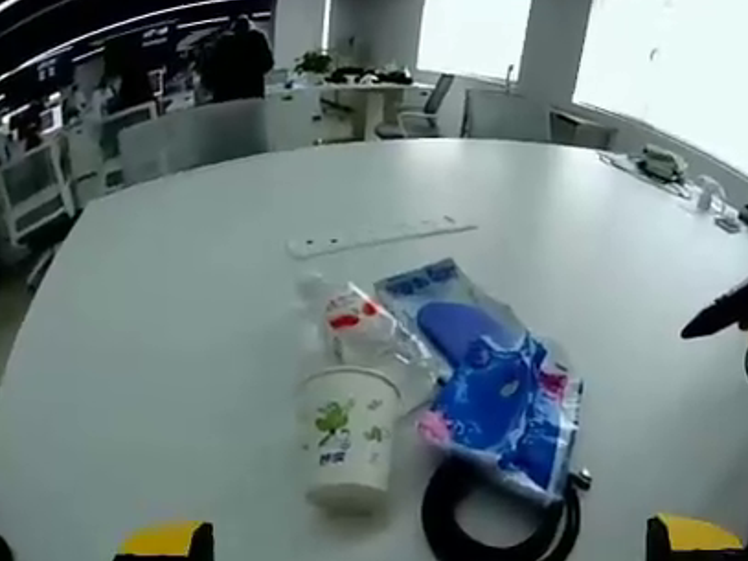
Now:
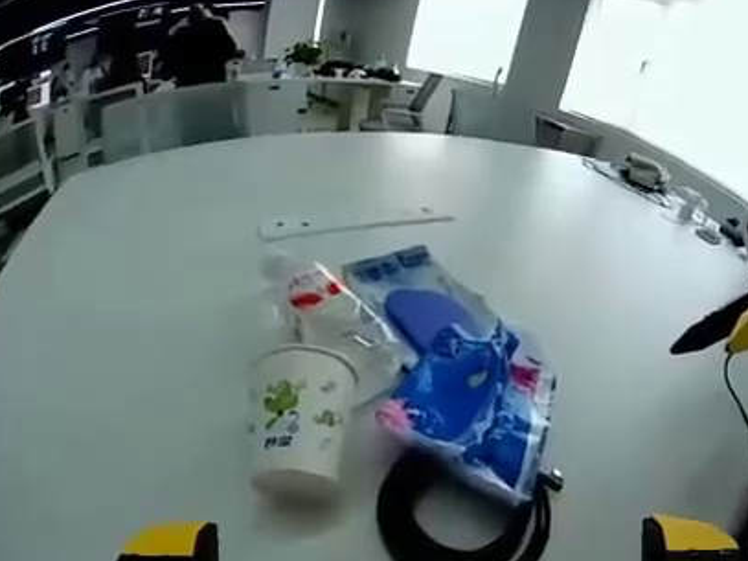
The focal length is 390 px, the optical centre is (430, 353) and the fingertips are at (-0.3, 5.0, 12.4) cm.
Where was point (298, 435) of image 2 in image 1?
[350, 450]
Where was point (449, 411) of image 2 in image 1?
[484, 420]
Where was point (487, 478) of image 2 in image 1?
[521, 482]
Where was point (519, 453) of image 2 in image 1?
[549, 456]
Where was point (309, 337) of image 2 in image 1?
[349, 356]
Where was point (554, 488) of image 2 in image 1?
[582, 487]
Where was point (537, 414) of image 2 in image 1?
[565, 419]
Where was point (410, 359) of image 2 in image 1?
[445, 372]
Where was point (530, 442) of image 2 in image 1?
[559, 445]
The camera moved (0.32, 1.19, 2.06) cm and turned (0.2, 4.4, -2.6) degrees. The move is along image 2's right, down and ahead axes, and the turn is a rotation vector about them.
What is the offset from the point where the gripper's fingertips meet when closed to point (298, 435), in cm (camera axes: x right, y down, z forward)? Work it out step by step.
In image 1: (350, 450)
Lens distortion: too large to triangulate
Depth ≈ 19.7 cm
Right of the camera ≈ -7.1 cm
Down from the camera ≈ 4.4 cm
From the fingertips = (right, down, depth) − fingertips = (-7.1, 4.4, 19.7) − (-0.3, 5.0, 12.4) = (-6.8, -0.6, 7.3) cm
Between the fingers? no
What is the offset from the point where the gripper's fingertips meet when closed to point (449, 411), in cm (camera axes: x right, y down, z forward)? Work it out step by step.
In image 1: (484, 420)
Lens distortion: small
With the camera's turn undone = (484, 420) rotated by (-0.2, -4.4, 2.6) degrees = (451, 423)
Shift in y = 423 − 411 = 12 px
Pixels from centre = 423 − 353 = 70 px
Depth = (focal length × move down − pixels from centre × move ahead) ÷ shift = (390 × 1.19 − 70 × 2.06) ÷ 12 = (464.1 − 144.2) ÷ 12 = 319.9 ÷ 12 = 26.7 cm
Right of the camera = (x − centre x) × depth ÷ focal length = (449 − 430) × 26.7 ÷ 390 = 1.3 cm
Down from the camera = (y − centre y) × depth ÷ focal length = (411 − 353) × 26.7 ÷ 390 = 4.0 cm
From the fingertips = (right, down, depth) − fingertips = (1.3, 4.0, 26.7) − (-0.3, 5.0, 12.4) = (1.6, -1.0, 14.3) cm
Between the fingers? no
